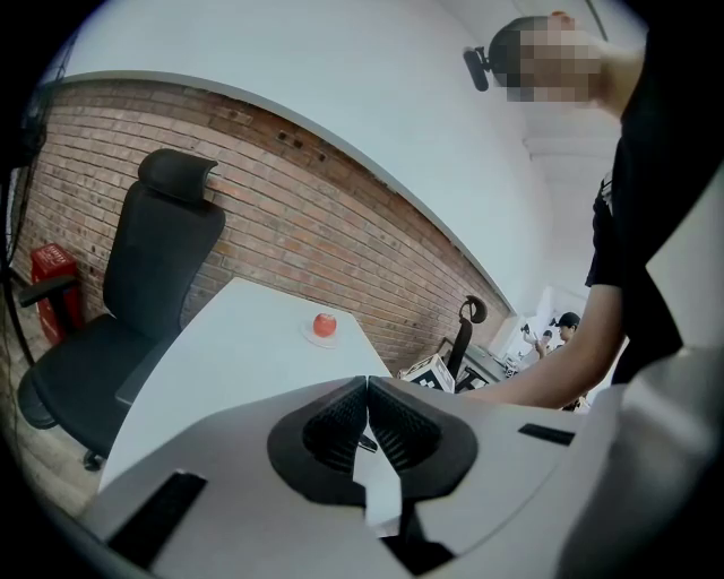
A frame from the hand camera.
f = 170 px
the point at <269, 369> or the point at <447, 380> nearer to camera the point at <447, 380>
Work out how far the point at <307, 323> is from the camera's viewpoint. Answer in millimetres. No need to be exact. 608 mm
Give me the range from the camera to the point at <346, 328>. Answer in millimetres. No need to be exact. 743 mm
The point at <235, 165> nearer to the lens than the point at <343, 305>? yes
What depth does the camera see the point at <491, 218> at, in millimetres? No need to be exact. 1006 mm
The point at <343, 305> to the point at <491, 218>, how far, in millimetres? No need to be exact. 1190 mm
